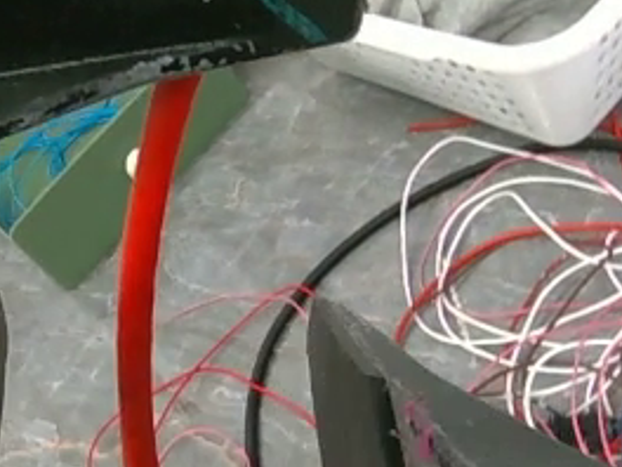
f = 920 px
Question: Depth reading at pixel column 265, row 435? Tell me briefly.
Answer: 474 mm or so.

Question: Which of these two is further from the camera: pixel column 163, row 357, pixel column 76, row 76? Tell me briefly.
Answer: Pixel column 163, row 357 is more distant.

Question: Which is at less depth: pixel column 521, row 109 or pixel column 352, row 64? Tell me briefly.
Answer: It's pixel column 521, row 109.

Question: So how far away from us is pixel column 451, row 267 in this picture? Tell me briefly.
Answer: About 490 mm from the camera.

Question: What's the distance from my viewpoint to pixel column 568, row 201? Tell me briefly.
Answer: Estimated at 489 mm.

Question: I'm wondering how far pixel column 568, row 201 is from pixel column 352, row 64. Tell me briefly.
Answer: My estimate is 153 mm.

